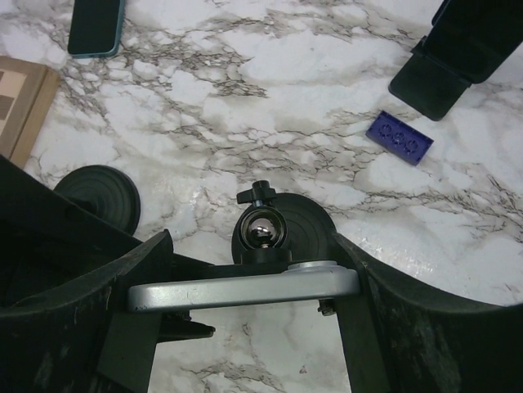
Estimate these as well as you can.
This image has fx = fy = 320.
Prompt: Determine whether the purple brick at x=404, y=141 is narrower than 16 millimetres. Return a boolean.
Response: false

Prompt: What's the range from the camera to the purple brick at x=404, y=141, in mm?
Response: 342 millimetres

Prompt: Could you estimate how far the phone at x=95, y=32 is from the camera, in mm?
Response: 423 millimetres

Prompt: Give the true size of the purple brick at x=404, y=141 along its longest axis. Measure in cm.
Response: 6.3 centimetres

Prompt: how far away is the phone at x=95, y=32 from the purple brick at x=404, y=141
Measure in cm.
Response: 41.6 centimetres

